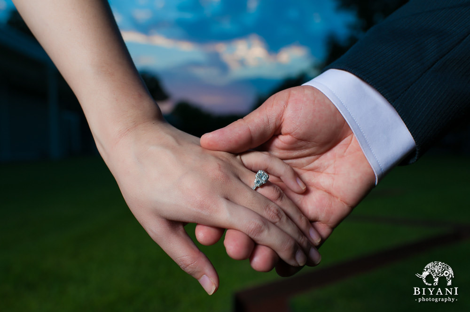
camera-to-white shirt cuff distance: 357 mm
